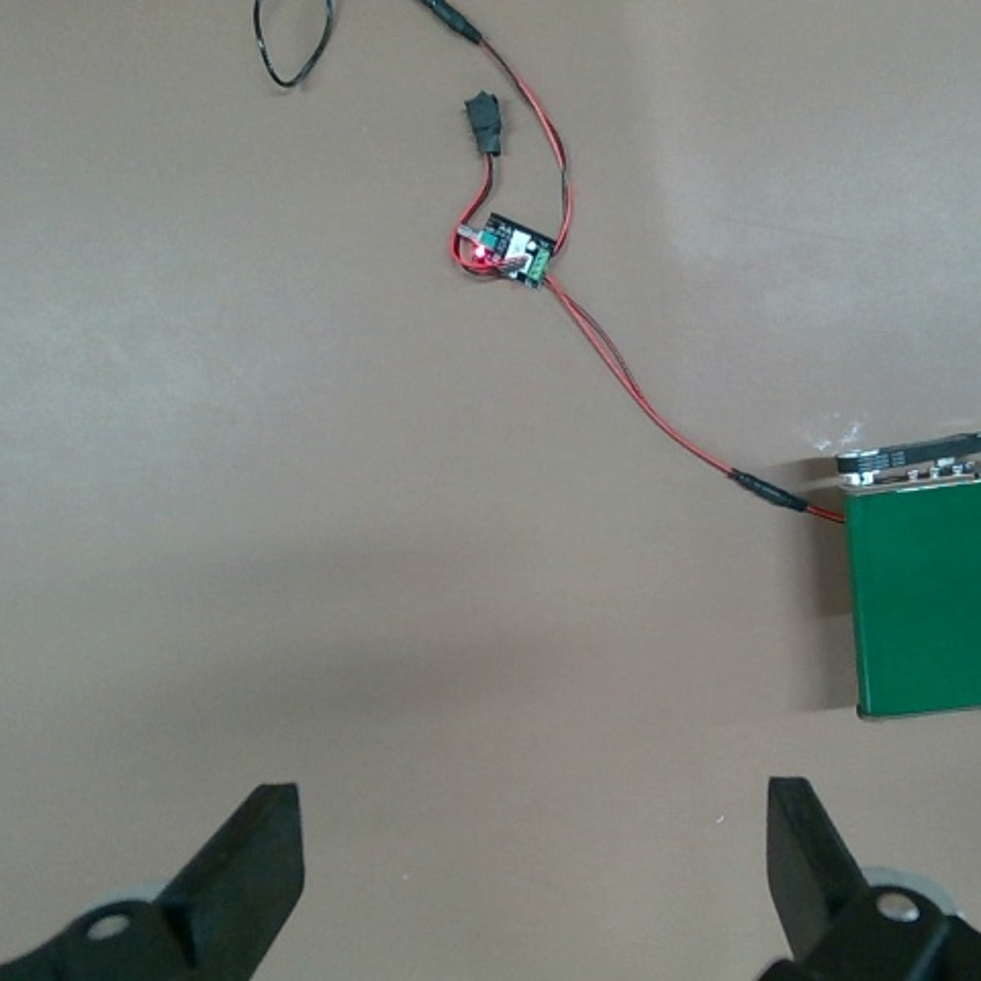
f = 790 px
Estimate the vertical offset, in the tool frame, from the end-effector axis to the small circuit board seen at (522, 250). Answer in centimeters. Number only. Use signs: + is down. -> -19.8
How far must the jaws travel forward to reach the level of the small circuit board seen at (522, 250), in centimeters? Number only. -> 39.4
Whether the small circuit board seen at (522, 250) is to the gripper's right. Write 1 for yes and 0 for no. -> 0
